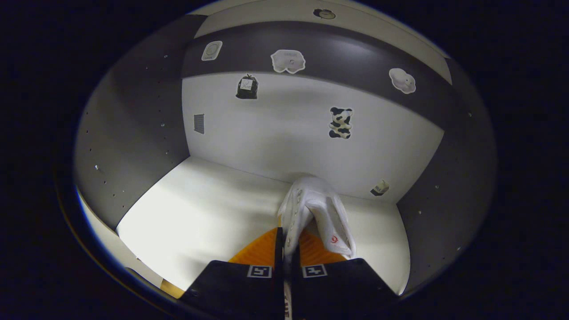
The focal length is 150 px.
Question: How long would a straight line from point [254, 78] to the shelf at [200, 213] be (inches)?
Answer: 9.4 in.

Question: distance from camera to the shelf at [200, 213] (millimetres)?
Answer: 177 mm.

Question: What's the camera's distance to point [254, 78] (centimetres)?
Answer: 16.4 cm.

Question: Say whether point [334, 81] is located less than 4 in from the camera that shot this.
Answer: Nope.

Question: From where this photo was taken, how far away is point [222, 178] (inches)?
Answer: 9.9 in.

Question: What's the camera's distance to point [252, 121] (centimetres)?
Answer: 20.6 cm.

